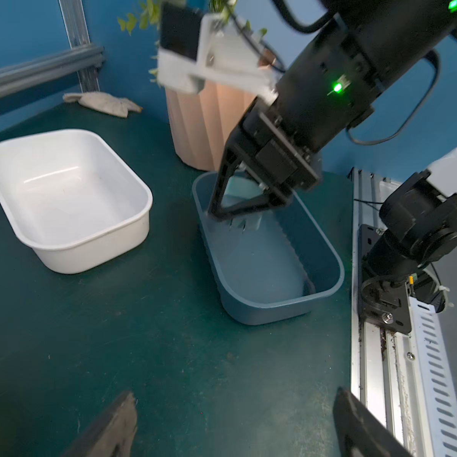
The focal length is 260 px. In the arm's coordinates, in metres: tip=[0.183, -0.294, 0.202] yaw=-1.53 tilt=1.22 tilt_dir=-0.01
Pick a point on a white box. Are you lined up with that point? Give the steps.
White box: pixel (95, 245)
Going straight down, the gripper lands at: (206, 453)
Error right in the picture ≈ -0.148 m
Error up in the picture ≈ 0.180 m
Picture right, in the arm's axes = (cos(yaw), sin(yaw)) = (cos(-1.53), sin(-1.53)) = (0.041, -0.999)
Picture up, in the arm's axes = (-sin(yaw), cos(yaw)) = (0.999, 0.041)
Move = error right × picture right + error up × picture up = -0.148 × (0.041, -0.999) + 0.180 × (0.999, 0.041) = (0.174, 0.155) m
New position = tip + move = (0.183, -0.294) + (0.174, 0.155) = (0.357, -0.139) m
Distance to move = √(0.174² + 0.155²) = 0.233 m
Lined up (within 0.02 m)? 0.233 ≥ 0.02, so no
